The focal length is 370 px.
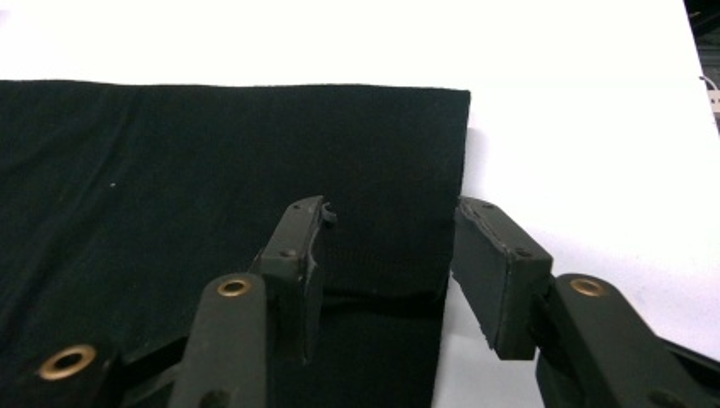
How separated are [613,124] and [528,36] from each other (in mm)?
68

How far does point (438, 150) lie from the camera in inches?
6.48

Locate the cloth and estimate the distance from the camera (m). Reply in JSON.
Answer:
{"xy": [213, 170], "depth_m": 0.187}

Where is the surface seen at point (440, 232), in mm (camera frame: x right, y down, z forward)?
(30, 11, 137)

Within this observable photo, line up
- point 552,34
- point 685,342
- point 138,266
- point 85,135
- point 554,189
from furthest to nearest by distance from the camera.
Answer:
point 85,135 > point 552,34 > point 138,266 > point 554,189 > point 685,342

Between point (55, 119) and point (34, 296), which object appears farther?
point (55, 119)

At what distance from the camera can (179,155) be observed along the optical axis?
0.643 ft

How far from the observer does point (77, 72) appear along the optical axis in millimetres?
271

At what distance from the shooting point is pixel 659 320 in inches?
4.59

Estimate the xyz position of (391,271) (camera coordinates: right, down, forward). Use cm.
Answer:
(1.2, 2.6, 14.2)

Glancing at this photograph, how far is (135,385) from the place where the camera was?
2.38 inches

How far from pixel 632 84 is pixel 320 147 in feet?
0.48

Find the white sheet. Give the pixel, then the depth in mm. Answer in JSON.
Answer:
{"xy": [595, 145], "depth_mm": 153}

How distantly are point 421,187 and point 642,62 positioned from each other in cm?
12.1

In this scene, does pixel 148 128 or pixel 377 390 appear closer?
pixel 377 390

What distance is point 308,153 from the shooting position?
0.586ft

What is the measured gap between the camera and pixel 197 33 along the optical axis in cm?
26.2

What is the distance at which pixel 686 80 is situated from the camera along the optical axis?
0.16 meters

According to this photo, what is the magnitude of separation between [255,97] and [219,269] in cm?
9.7
